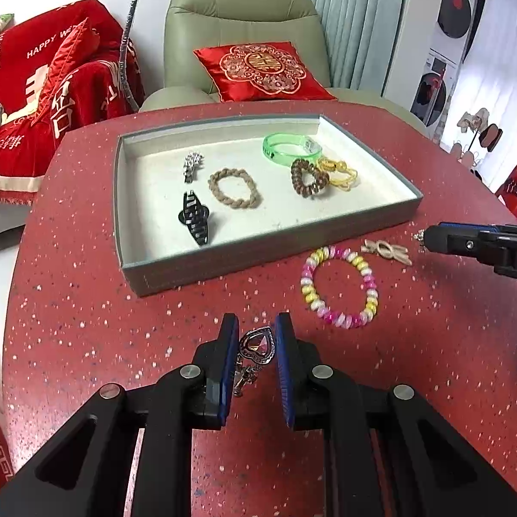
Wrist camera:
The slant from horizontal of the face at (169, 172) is 0°.
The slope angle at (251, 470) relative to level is 0°.
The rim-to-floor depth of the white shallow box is 3.2 centimetres.
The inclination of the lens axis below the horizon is 51°.
